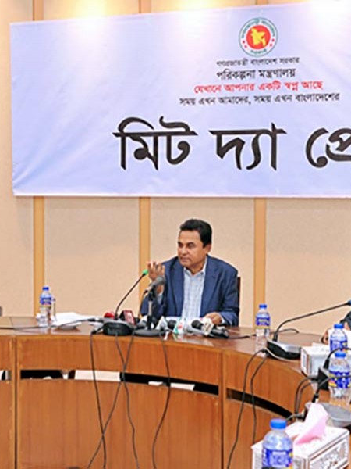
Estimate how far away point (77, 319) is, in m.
3.502
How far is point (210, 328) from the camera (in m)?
3.152
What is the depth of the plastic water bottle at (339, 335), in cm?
232.2
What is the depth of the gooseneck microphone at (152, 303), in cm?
315.8
